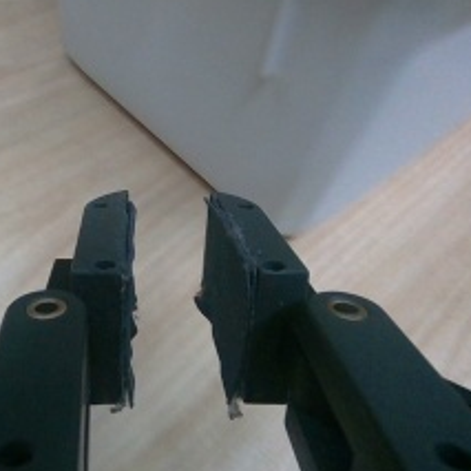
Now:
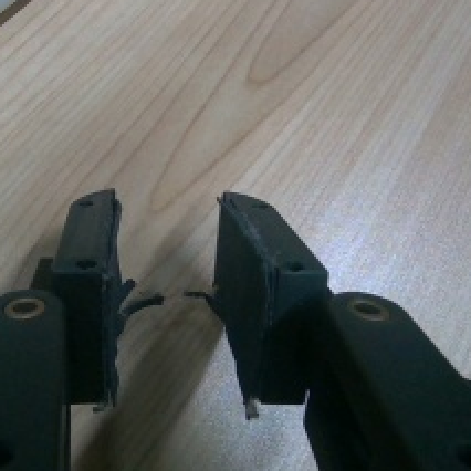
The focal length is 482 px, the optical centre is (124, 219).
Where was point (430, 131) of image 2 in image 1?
out of view
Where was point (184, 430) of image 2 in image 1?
out of view
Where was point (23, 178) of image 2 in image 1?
hidden
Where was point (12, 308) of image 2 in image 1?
on the gripper
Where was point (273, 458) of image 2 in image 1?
out of view
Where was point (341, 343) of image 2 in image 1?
on the gripper
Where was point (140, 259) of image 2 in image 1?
hidden
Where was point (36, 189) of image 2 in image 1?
hidden
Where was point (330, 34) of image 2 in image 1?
out of view
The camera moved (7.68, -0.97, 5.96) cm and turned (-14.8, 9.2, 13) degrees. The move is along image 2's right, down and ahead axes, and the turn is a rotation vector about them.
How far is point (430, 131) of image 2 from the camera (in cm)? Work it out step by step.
In image 1: out of view, so can't triangulate
Depth by eye ≈ 13.3 cm
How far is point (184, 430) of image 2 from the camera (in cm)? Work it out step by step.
In image 1: out of view, so can't triangulate
Depth by eye ≈ 9.8 cm
